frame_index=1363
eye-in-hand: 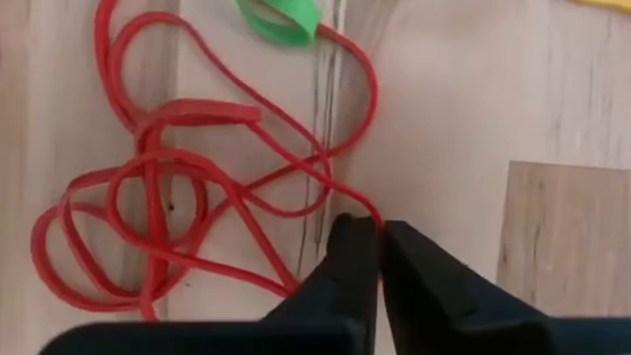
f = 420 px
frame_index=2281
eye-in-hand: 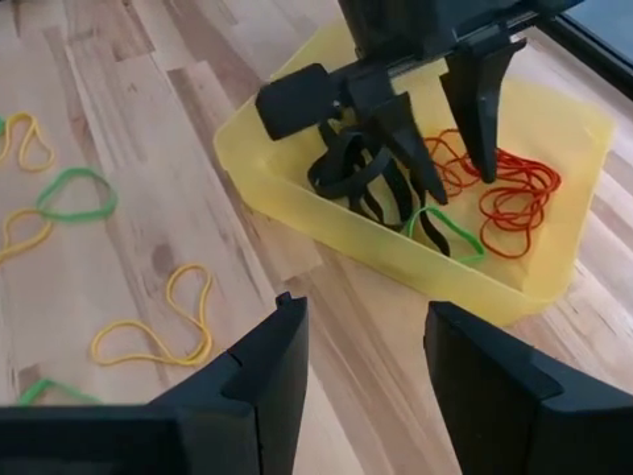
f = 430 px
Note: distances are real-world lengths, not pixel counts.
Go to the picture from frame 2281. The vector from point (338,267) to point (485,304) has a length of 4.3 inches.
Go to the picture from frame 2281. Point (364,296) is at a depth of 12.6 inches.
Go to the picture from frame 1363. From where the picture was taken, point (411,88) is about 4.1 inches away.
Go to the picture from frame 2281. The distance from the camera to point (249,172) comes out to 12.1 inches.
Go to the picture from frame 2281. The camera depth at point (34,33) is 19.4 inches.
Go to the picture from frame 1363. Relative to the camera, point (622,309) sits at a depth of 3.9 inches.
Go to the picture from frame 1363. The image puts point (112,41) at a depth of 4.5 inches.
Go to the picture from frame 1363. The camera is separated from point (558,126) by 3.8 inches.
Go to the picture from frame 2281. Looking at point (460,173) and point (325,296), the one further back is point (460,173).
